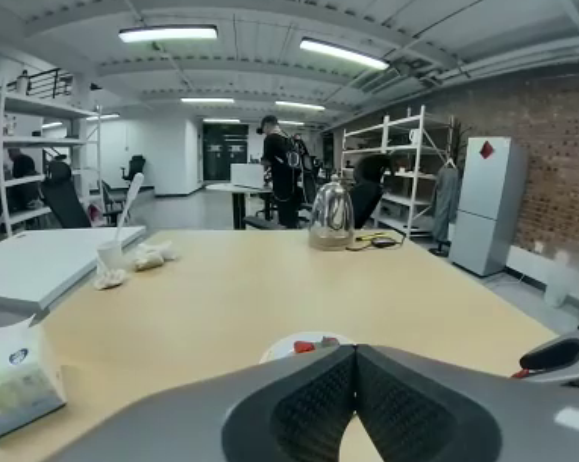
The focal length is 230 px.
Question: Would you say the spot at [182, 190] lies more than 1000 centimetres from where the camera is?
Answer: no

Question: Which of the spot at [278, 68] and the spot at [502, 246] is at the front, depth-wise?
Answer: the spot at [502, 246]

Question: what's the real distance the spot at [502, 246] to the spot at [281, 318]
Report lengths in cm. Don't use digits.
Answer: two hundred seventy-three centimetres

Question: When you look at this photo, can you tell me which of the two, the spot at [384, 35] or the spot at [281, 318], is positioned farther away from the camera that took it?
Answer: the spot at [384, 35]

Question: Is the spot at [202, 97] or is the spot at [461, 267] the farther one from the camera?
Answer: the spot at [202, 97]

